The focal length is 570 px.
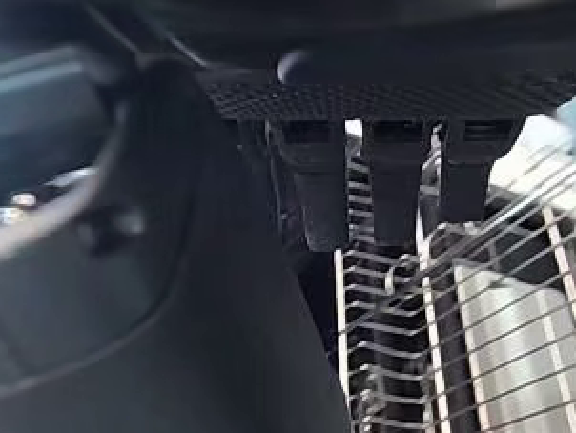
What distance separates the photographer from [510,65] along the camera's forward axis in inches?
2.72

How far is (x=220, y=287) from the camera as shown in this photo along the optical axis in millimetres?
65

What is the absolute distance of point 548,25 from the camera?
6.0 centimetres

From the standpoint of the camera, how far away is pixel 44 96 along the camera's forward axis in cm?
5.9

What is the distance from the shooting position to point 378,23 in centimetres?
6.0

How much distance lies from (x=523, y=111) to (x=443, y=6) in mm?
40

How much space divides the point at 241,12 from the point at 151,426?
0.146 ft

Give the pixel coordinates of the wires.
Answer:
(506, 393)

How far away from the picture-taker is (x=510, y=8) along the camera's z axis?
5.8cm

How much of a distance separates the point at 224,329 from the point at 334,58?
34 mm

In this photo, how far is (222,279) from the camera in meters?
0.065

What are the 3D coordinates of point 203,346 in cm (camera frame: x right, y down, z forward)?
(-0.9, 1.3, 6.4)

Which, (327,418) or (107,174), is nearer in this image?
(107,174)

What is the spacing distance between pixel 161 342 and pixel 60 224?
0.016 metres

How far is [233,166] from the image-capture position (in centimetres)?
7.0

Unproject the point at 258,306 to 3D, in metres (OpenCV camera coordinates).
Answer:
(-0.003, 0.010, 0.069)
